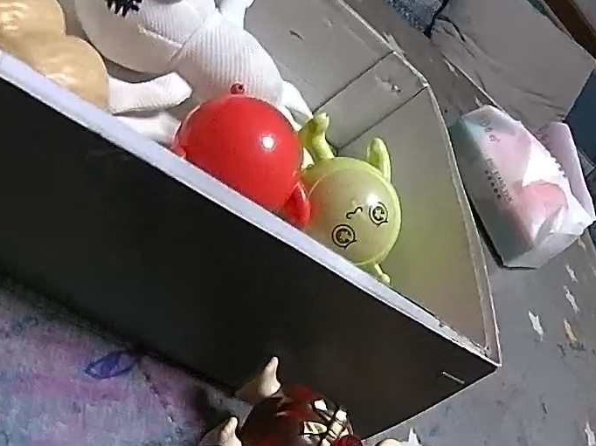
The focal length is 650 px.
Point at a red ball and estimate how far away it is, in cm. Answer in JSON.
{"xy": [242, 147], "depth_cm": 22.6}
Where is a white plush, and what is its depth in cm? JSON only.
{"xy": [159, 17], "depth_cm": 23.7}
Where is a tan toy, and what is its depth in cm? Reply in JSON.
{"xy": [37, 34], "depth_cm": 18.5}
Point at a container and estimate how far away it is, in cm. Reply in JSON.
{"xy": [89, 217], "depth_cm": 16.4}
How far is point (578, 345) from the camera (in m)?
0.552
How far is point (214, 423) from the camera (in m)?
0.220
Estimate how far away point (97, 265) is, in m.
0.180
